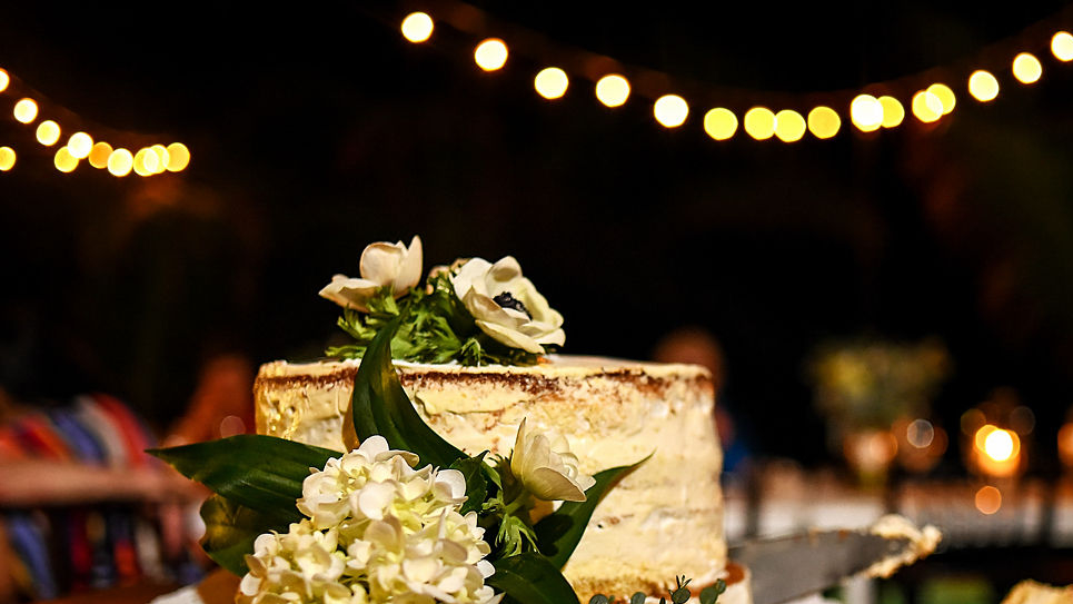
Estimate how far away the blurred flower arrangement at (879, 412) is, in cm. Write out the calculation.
Edges: (879, 341), (879, 485)
Actual span ≈ 26.4 cm
Span in pixels = 485 - 341 = 144 px
Focal length ≈ 1470 px
Depth = focal length · actual span / span in pixels = 1470 · 26.4 / 144 = 269.5 cm
